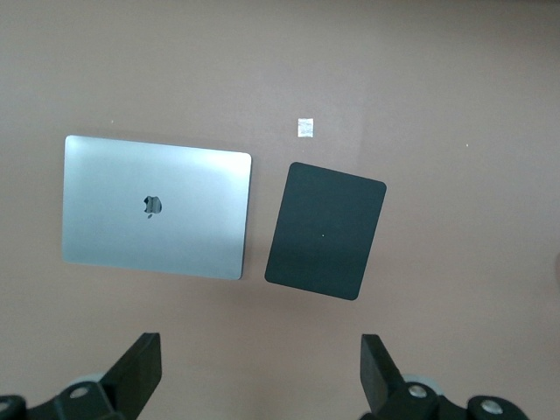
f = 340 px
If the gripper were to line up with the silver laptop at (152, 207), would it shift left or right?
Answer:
Left.
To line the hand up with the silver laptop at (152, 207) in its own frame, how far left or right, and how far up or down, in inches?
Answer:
Left by 7.9 in, then up by 1.5 in.
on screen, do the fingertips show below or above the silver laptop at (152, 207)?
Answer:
Below.
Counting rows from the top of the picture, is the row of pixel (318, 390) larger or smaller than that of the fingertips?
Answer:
Larger.
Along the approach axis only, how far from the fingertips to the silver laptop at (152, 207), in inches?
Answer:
15.2 in.
